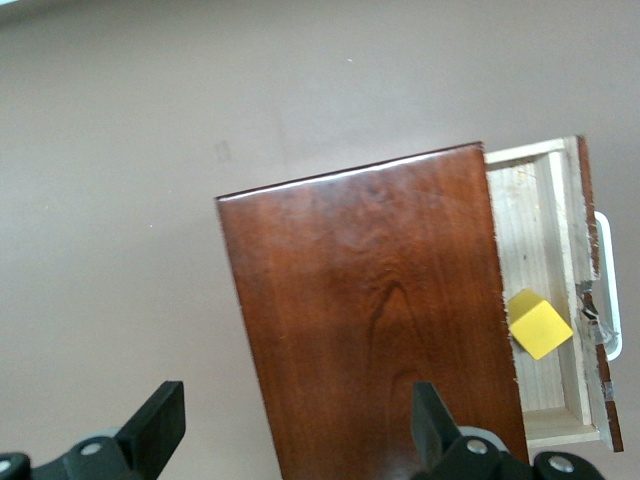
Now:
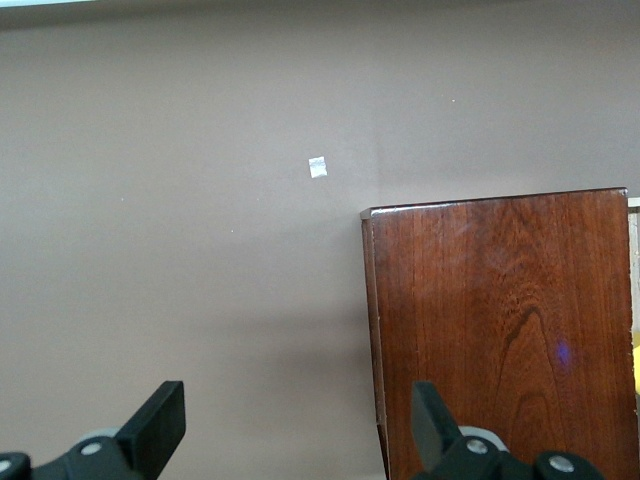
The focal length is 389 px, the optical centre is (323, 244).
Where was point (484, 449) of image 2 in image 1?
on the gripper
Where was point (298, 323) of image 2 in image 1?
[226, 308]
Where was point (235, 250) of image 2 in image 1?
[157, 244]
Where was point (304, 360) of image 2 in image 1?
[237, 343]
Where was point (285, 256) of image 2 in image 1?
[204, 244]
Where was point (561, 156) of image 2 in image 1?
[475, 104]
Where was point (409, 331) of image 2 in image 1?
[271, 317]
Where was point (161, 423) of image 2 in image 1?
on the gripper
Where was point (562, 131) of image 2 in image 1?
[474, 76]
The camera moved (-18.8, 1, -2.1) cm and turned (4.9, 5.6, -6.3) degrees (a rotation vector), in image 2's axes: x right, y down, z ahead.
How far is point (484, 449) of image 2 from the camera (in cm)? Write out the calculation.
Match in image 1: it moves with the camera, so can't triangulate
Depth by eye ≈ 10.1 cm
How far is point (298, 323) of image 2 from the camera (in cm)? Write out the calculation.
Match in image 1: (226, 308)
Lens distortion: small
With the camera's turn undone = (226, 308) rotated by (-4.9, -5.6, 6.3) degrees = (174, 331)
Disparity in x = 174 - 298 = -124 px
Pixels from centre = 174 - 323 = -149 px
Depth = (focal length × move right - pixels from centre × move ahead) / disparity = (389 × (-18.8) - (-149) × (-2.1)) / (-124) = (-7313.2 - 312.9) / (-124) = -7626.1 / (-124) = 61.5 cm
